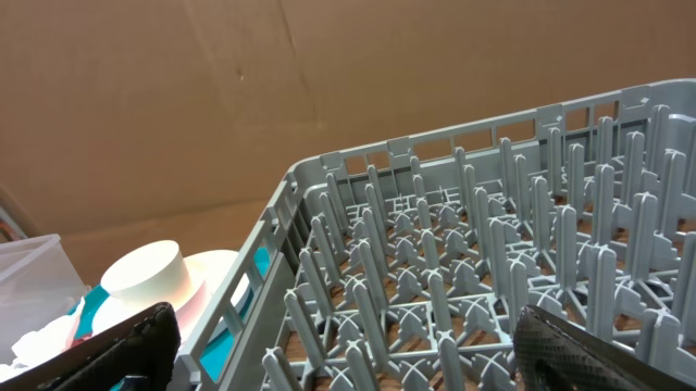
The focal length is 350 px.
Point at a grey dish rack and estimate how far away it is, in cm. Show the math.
Location: (397, 322)
Edges: (244, 245), (687, 231)
Span in the image = √((687 - 244)² + (245 - 231)²) = 443 px
True span ≈ 41.5 cm
Distance = focal length × true span / span in the image = 350 × 41.5 / 443 = 32.8 cm
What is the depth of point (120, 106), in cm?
64.5
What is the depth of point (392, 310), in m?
0.318
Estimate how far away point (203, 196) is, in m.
0.711
